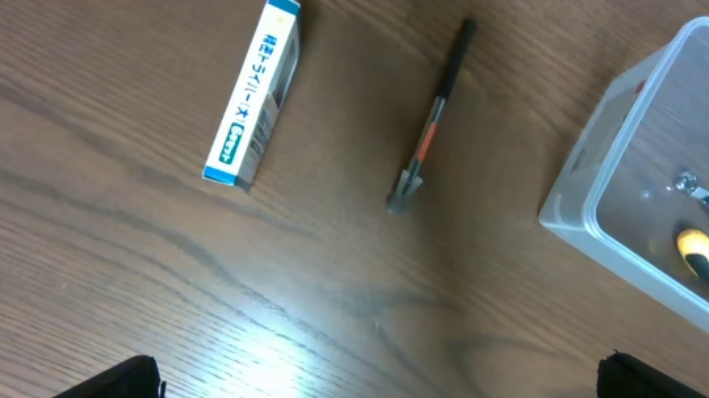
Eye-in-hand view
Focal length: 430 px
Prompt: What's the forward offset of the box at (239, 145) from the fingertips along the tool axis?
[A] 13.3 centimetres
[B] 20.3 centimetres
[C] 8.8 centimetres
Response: [B] 20.3 centimetres

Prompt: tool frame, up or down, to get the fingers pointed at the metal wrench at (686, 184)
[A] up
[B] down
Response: [B] down

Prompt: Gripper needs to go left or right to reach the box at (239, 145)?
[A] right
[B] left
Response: [B] left

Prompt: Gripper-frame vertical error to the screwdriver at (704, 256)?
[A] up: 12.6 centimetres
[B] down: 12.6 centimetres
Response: [B] down: 12.6 centimetres

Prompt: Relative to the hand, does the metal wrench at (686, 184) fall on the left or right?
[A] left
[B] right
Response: [B] right

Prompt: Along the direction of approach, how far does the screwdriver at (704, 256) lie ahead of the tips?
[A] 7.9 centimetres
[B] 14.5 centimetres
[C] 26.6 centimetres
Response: [C] 26.6 centimetres

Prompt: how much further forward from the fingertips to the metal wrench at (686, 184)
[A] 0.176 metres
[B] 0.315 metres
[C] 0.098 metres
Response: [B] 0.315 metres

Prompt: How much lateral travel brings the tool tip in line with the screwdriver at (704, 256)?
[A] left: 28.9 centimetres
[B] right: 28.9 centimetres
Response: [B] right: 28.9 centimetres

